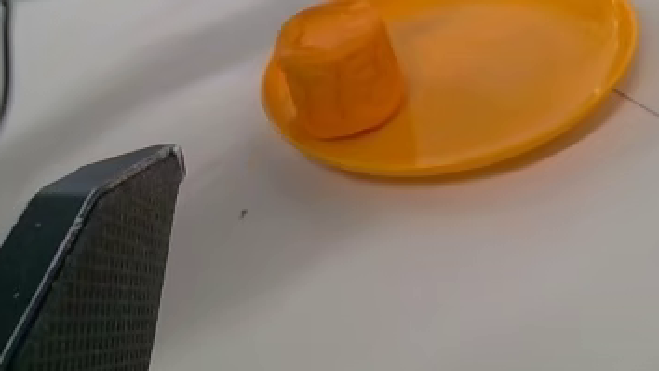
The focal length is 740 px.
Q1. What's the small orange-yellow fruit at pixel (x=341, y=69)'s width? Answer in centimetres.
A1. 5.4 cm

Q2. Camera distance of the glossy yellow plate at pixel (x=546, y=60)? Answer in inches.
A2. 14.9 in

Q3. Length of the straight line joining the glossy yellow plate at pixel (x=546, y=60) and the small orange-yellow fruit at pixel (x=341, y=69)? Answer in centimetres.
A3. 11.1 cm

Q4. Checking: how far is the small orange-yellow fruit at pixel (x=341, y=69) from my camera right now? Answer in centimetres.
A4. 34.6 cm

